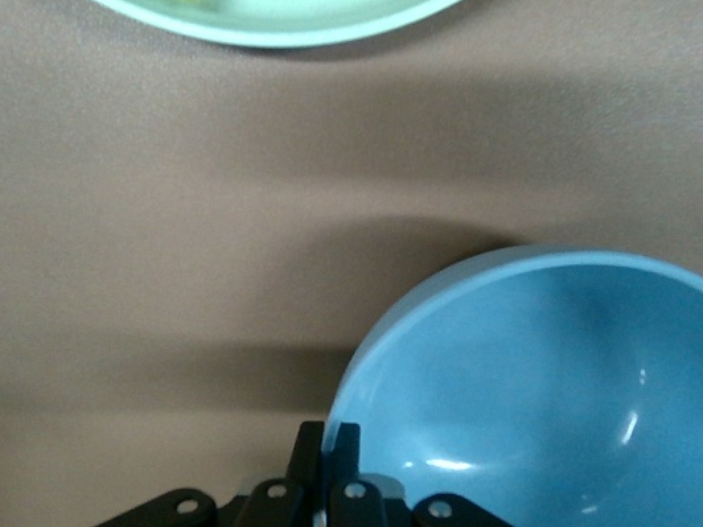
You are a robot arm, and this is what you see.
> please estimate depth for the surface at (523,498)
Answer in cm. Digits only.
18.7
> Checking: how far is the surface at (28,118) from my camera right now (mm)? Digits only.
164
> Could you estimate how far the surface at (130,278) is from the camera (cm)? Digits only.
18.2
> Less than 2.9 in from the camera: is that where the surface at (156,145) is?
No
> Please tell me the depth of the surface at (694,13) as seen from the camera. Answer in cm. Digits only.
15.5
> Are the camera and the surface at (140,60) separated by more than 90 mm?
Yes
